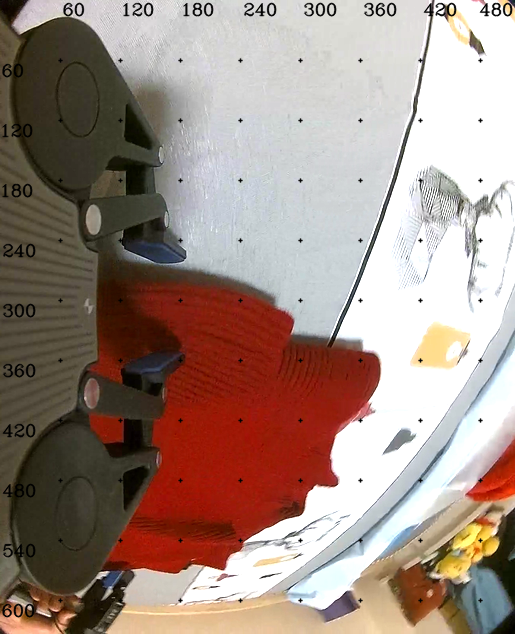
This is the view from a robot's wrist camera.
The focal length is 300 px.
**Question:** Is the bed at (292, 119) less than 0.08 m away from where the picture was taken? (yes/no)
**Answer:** No.

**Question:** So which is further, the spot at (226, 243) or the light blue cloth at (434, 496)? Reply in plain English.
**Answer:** Farther: the light blue cloth at (434, 496)

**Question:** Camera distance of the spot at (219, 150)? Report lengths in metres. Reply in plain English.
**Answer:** Depth: 0.167 m.

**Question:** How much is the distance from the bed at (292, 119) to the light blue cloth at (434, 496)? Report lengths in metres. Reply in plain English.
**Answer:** Estimated: 0.876 m.

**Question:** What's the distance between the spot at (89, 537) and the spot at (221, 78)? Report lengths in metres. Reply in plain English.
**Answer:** About 0.226 m.

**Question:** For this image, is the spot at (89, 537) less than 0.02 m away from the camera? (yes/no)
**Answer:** No.

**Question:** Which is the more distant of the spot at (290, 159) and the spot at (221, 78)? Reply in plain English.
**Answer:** That's the spot at (290, 159).

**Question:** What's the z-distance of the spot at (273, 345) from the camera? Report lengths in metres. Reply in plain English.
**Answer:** Estimated at 0.198 m.

